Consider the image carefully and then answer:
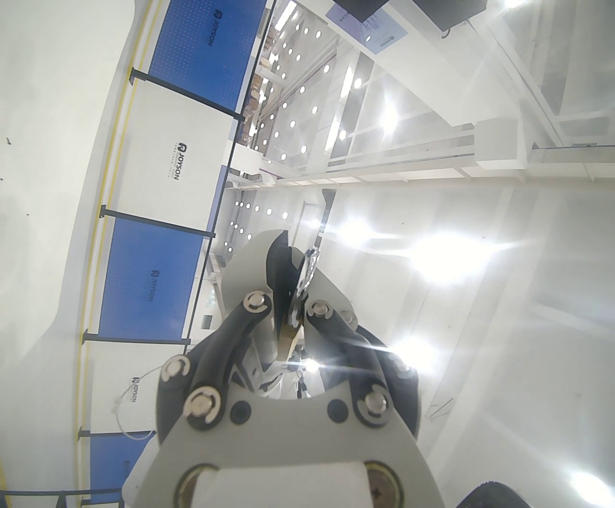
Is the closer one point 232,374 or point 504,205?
point 232,374

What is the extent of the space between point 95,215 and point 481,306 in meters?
5.106

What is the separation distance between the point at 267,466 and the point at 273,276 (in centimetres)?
6.6

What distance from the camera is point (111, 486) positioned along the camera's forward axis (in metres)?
3.024

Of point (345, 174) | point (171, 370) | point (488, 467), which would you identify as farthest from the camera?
point (345, 174)

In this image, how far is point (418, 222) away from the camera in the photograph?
4.117 m

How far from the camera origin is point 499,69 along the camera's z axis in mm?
2839

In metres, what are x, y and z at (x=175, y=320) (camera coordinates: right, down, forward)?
(-1.625, 0.870, 2.972)

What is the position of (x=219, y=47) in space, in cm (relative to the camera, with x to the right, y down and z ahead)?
(-85.6, -222.6, 236.2)

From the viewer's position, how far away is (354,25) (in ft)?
8.495

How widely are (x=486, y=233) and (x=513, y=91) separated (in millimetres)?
2066

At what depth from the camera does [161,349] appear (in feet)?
9.776

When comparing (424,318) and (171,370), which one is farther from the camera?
(424,318)

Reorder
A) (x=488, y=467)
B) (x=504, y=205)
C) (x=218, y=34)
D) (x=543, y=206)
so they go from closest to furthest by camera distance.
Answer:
(x=218, y=34)
(x=488, y=467)
(x=543, y=206)
(x=504, y=205)

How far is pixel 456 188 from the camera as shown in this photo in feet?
12.509

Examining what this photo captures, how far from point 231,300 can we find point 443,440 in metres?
4.746

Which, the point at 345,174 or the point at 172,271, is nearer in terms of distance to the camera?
the point at 172,271

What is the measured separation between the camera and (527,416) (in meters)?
2.426

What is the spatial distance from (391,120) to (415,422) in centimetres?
523.6

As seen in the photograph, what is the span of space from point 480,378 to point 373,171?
12.291 feet

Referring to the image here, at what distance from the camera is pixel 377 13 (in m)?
2.345

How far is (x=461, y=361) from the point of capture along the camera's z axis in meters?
3.439

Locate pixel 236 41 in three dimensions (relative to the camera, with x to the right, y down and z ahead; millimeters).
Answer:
(-694, -2348, 2411)
